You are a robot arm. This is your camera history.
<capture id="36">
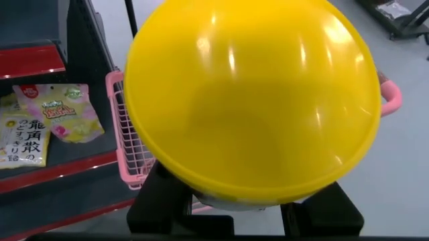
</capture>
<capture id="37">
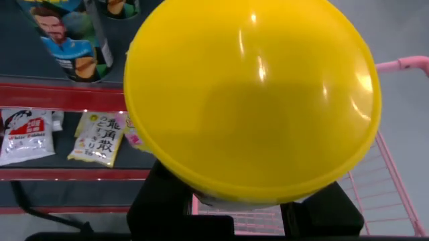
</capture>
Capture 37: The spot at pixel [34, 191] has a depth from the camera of 97.1 cm.
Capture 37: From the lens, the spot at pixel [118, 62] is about 33.9 cm away.
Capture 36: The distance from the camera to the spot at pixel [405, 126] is 147.7 cm.
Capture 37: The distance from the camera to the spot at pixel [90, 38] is 25.6 cm.
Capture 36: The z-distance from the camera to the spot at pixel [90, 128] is 67.1 cm.
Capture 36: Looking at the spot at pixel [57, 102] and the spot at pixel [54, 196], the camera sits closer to the spot at pixel [57, 102].
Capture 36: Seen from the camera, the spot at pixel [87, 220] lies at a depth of 101.7 cm.
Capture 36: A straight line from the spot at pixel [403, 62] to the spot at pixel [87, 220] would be 248.7 cm long.
